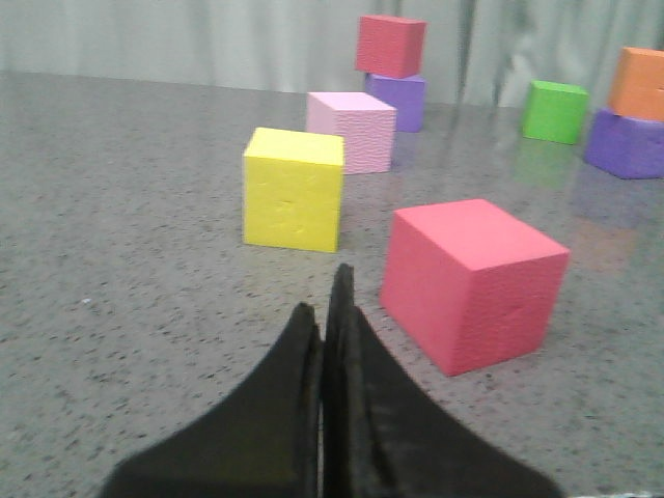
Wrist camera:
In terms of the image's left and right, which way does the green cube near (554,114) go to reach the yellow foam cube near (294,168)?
left

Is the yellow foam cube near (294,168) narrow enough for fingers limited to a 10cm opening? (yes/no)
yes

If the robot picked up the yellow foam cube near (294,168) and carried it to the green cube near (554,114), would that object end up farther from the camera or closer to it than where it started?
farther

